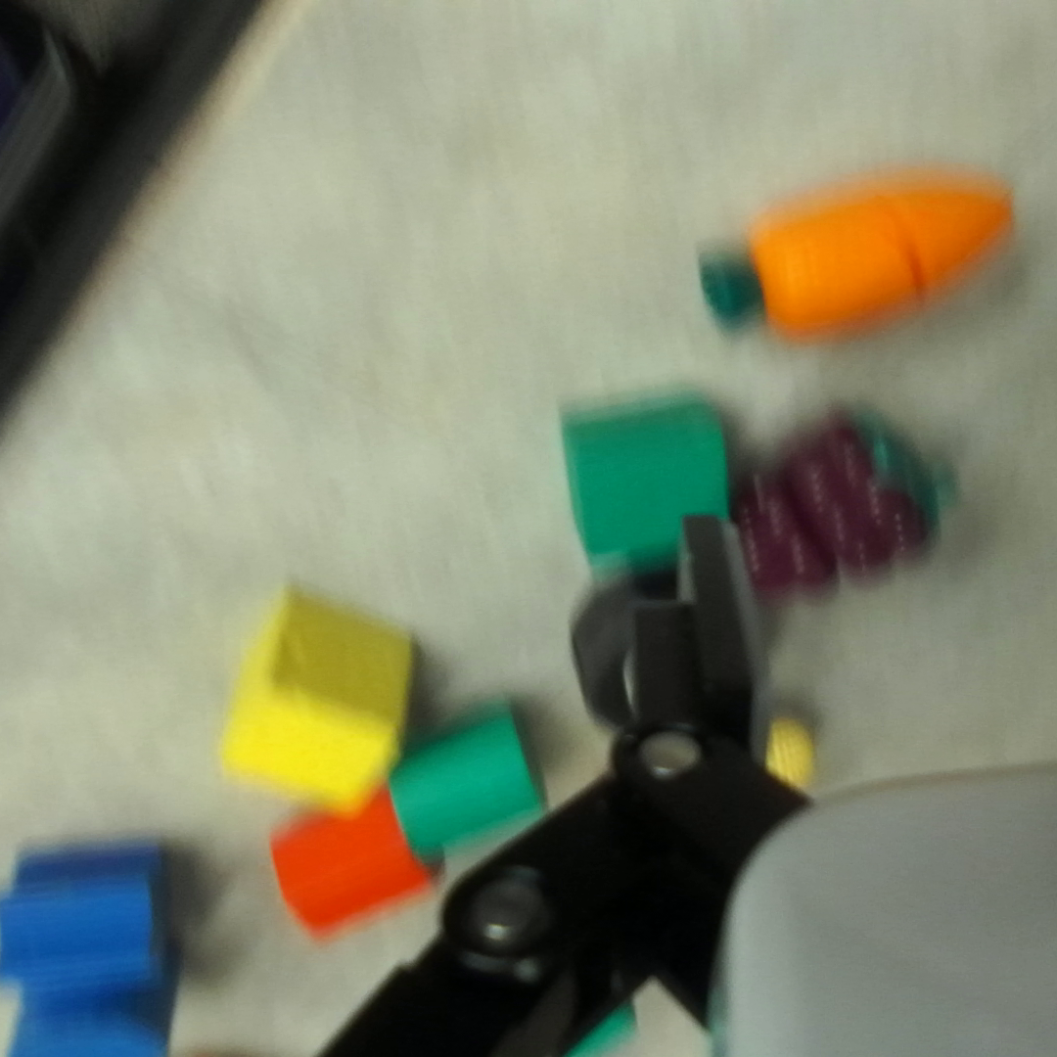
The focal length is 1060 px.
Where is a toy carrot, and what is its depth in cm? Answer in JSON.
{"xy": [860, 248], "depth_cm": 25.0}
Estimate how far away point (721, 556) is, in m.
0.13
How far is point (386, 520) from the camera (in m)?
0.29
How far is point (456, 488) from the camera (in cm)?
29.2
